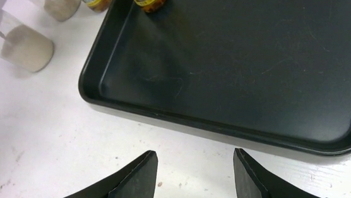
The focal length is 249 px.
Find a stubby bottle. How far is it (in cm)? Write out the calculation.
Pixel: (25, 48)
Endpoints: (9, 61), (30, 27)
Size in pixels = sqrt((30 - 9)**2 + (61 - 27)**2) = 40 px
Real size ~ 6.2 cm
Depth = focal length * real size / size in pixels = 249 * 6.2 / 40 = 38.6 cm
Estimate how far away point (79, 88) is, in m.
0.328
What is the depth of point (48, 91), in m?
0.390
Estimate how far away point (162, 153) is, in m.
0.279
